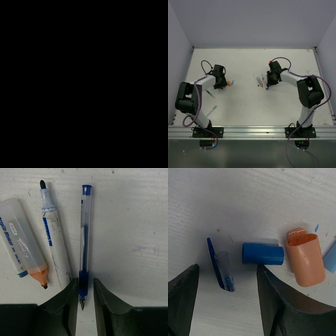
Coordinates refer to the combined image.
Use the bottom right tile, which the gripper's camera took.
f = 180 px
<question>Which of the blue clip @ (222, 270) or the dark blue cap @ (262, 253) is nearest the gripper's fingertips?</question>
<answer>The blue clip.</answer>
<question>What is the depth value of the orange cap @ (305, 258)?</question>
<answer>13.3 centimeters.</answer>
<question>Where is the orange cap @ (305, 258) left-right relative to the gripper fingers, and how far?</question>
<answer>Right by 5.7 centimeters.</answer>
